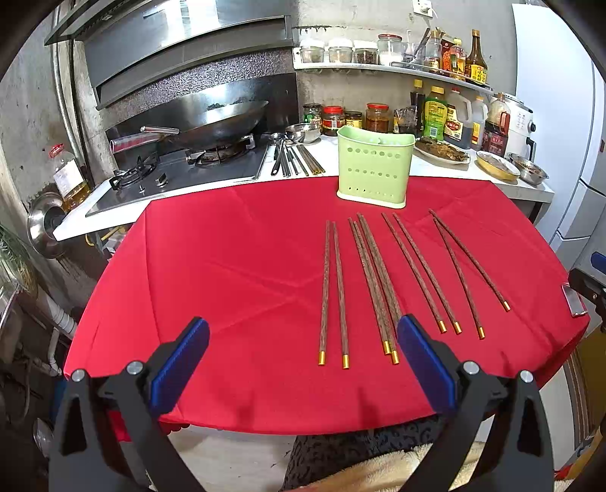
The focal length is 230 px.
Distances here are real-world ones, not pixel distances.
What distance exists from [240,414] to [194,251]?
282mm

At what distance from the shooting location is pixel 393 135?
400mm

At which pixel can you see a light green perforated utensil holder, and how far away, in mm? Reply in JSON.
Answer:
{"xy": [373, 167], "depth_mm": 388}

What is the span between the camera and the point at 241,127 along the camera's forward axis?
1.901 feet

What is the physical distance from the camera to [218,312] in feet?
0.95

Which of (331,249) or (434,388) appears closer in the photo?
(434,388)

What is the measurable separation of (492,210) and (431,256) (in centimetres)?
28.0

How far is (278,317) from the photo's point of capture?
28.1 cm

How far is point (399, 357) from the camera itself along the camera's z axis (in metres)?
0.23

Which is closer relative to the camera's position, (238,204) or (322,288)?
(322,288)

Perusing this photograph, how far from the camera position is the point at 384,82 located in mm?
682

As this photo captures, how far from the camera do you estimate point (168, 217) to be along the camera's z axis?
47.2 centimetres

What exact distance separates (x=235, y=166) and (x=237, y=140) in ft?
0.35

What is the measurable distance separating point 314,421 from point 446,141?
106.3cm

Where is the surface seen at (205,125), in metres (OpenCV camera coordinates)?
(-0.248, -0.332, 0.497)

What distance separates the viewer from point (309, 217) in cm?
42.2

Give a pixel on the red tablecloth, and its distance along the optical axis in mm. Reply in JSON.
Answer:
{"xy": [235, 273], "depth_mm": 339}

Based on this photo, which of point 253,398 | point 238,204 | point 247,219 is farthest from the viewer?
point 238,204

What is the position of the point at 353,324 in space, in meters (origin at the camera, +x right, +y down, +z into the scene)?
(0.061, 0.083, 0.266)
